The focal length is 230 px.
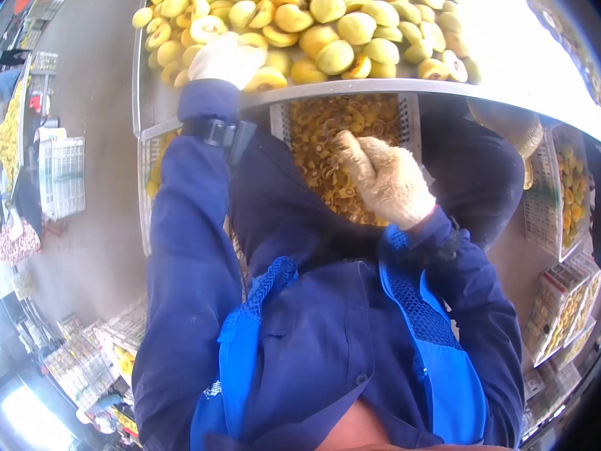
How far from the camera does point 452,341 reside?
200 mm

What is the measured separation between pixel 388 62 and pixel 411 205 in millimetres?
246

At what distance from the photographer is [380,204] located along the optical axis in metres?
0.270

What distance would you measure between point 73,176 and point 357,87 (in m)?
1.654

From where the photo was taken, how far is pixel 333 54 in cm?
28.7

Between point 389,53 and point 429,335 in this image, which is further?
point 389,53

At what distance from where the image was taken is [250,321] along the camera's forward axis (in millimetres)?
241

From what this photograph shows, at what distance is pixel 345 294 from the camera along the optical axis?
0.929 feet

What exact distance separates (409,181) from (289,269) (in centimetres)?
23.7

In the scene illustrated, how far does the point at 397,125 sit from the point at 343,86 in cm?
34.9

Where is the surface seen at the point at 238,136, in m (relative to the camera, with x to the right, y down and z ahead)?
(-0.088, -0.128, 0.308)

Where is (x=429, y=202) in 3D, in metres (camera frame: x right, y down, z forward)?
(0.167, -0.028, 0.265)

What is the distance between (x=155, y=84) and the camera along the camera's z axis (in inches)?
15.50

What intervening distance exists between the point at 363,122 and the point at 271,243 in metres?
0.422

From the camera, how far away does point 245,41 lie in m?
0.315

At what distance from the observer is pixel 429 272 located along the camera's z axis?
0.298 meters

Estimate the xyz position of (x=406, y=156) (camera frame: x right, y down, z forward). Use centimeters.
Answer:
(13.6, -8.6, 26.4)

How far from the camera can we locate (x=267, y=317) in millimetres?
258

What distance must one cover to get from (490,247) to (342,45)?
0.421 metres
